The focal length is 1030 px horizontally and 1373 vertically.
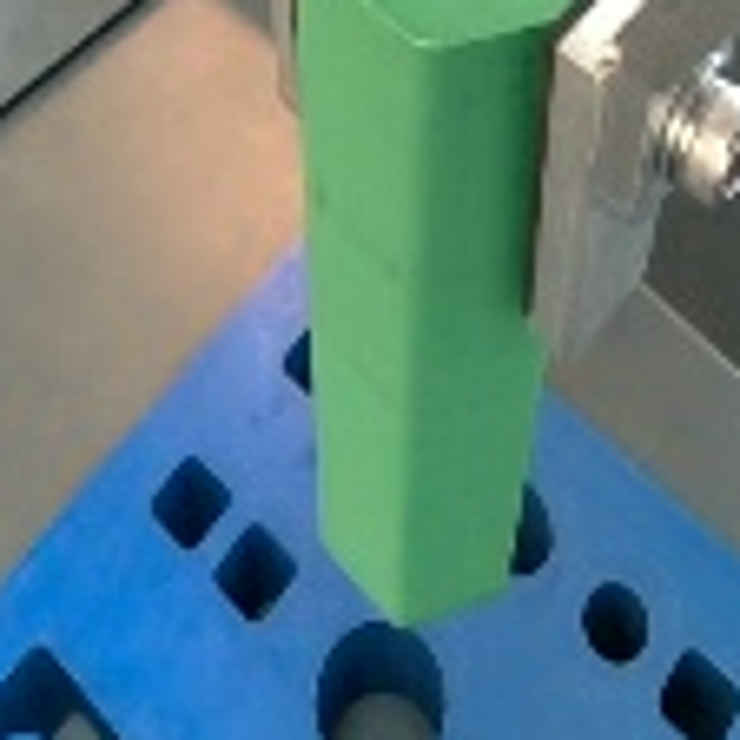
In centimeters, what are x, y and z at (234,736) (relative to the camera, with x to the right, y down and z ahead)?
(-4.4, 8.9, 33.4)

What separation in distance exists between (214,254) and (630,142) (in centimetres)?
39.1

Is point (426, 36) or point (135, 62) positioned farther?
point (135, 62)

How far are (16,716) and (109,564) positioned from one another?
0.164 ft

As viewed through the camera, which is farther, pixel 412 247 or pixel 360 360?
pixel 360 360

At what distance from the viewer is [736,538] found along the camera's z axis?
1.365 ft

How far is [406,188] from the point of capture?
0.12m

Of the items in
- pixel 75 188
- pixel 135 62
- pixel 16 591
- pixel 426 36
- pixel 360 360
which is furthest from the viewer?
pixel 135 62

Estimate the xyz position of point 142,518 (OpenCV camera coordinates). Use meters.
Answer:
(-0.081, 0.040, 0.370)

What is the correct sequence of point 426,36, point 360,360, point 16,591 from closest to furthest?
point 426,36 < point 360,360 < point 16,591

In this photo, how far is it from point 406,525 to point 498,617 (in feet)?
0.65

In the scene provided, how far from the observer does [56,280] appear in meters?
0.48

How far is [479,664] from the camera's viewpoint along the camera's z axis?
34.4 centimetres

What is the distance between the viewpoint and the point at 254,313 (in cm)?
40.7

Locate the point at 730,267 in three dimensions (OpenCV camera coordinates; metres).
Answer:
(0.151, -0.032, 0.428)

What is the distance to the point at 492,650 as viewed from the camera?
1.133 ft

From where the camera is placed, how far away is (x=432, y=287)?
0.13 m

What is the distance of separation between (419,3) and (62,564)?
0.29m

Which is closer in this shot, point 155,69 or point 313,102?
point 313,102

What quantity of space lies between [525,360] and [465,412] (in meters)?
0.01

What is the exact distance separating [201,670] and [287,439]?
0.237 ft

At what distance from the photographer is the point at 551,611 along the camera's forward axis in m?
0.35

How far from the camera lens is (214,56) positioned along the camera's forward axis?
54.5 centimetres
